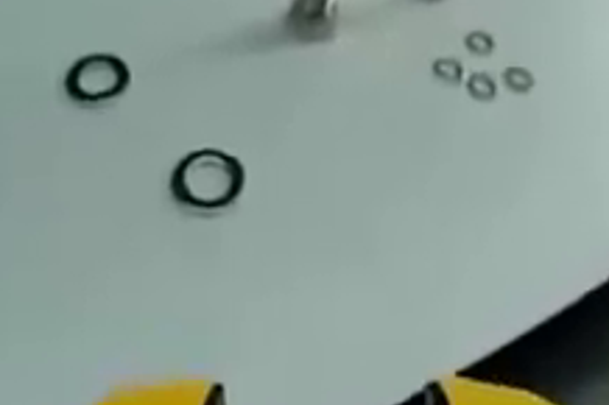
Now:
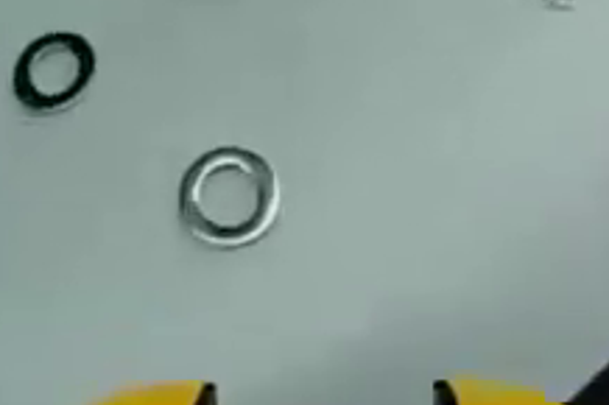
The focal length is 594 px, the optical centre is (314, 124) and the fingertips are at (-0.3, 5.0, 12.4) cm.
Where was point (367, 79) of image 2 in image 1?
[325, 125]
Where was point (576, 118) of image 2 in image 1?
[482, 177]
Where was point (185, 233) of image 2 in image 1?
[174, 200]
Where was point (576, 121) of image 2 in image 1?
[481, 179]
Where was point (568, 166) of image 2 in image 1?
[470, 208]
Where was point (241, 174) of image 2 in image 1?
[221, 169]
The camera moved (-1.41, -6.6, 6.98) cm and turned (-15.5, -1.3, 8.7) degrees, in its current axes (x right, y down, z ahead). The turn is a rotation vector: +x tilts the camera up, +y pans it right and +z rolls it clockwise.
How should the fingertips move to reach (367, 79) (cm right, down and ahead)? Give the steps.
Match in image 1: (325, 125)
Lens distortion: small
Without the rotation = (325, 125) rotated by (15.5, 1.3, -8.7) degrees = (327, -42)
Parallax in y = -42 − 79 = -121 px
Pixels from centre = -42 − 124 = -166 px
Depth = (focal length × move down − pixels from centre × move ahead) / parallax = (594 × (-6.6) − (-166) × 6.98) / (-121) = (-3920.4 − (-1158.68)) / (-121) = -2761.72 / (-121) = 22.8 cm
Right of the camera = (x − centre x) × depth / focal length = (367 − 314) × 22.8 / 594 = 2.0 cm
Down from the camera = (y − centre y) × depth / focal length = (79 − 124) × 22.8 / 594 = -1.7 cm
Offset = (right, down, depth) − fingertips = (2.0, -1.7, 22.8) − (-0.3, 5.0, 12.4) = (2.3, -6.7, 10.4) cm
Between the fingers? no
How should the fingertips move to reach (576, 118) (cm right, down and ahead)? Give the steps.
Match in image 1: (482, 177)
Lens distortion: noticeable, but triangulation still works here
Without the rotation = (482, 177) rotated by (15.5, 1.3, -8.7) degrees = (494, -13)
Parallax in y = -13 − 118 = -131 px
Pixels from centre = -13 − 124 = -137 px
Depth = (focal length × move down − pixels from centre × move ahead) / parallax = (594 × (-6.6) − (-137) × 6.98) / (-131) = (-3920.4 − (-956.26)) / (-131) = -2964.14 / (-131) = 22.6 cm
Right of the camera ≈ 10.7 cm
Down from the camera ≈ -0.2 cm
Offset = (right, down, depth) − fingertips = (10.7, -0.2, 22.6) − (-0.3, 5.0, 12.4) = (11.0, -5.2, 10.2) cm
Between the fingers? no
